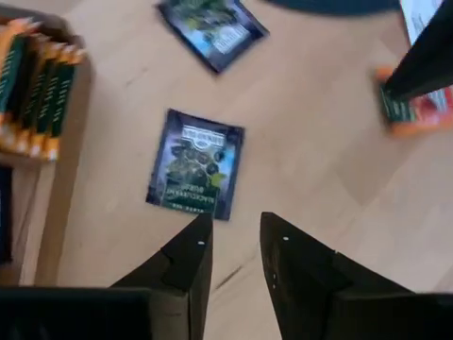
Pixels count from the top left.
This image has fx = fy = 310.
1. In relation to the red-orange sachet located at (x=415, y=108), is the dark sachet located at (x=195, y=162) right or left in the image?
left
2. Relative to the wooden divided box located at (x=69, y=123), how far left/right, up/down and forward/back is the red-orange sachet located at (x=415, y=108), using the camera's directions? Give it in inches.
10.6 to the right; 1.2 up; 3.9 forward
3. Does the red-orange sachet located at (x=415, y=108) need to move down or up in the image so that it reaches the dark sachet located at (x=195, y=162)?
down
